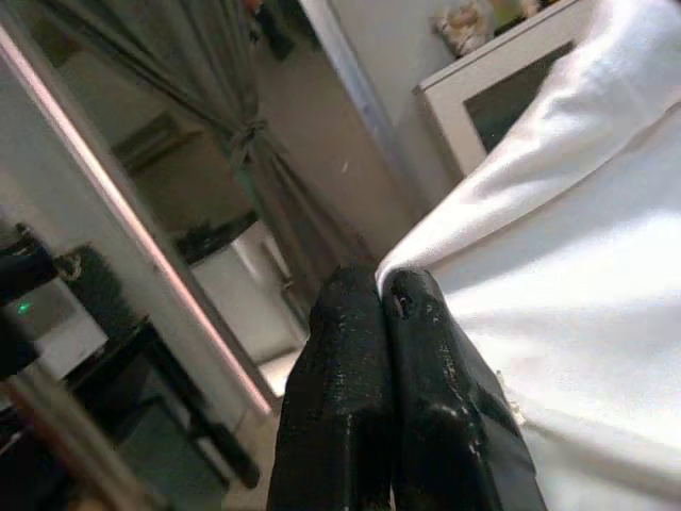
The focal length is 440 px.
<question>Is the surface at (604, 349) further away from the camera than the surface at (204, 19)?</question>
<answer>no</answer>
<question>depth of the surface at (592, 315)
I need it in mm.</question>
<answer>The distance from the camera to the surface at (592, 315) is 99 mm.</answer>
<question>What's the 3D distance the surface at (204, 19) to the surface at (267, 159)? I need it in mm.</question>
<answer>The surface at (204, 19) and the surface at (267, 159) sit about 379 mm from each other.</answer>
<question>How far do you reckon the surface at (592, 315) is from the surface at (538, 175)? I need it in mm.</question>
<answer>A straight line from the surface at (592, 315) to the surface at (538, 175) would be 35 mm long.</answer>
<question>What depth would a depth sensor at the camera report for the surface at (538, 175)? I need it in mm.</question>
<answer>The distance between the lens and the surface at (538, 175) is 103 mm.</answer>
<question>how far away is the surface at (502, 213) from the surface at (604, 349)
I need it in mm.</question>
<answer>Going straight from the surface at (604, 349) to the surface at (502, 213) covers 37 mm.</answer>
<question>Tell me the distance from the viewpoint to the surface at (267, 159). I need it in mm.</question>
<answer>The camera's distance to the surface at (267, 159) comes out to 1183 mm.</answer>
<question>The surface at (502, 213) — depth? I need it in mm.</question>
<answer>The surface at (502, 213) appears at a camera distance of 100 mm.</answer>
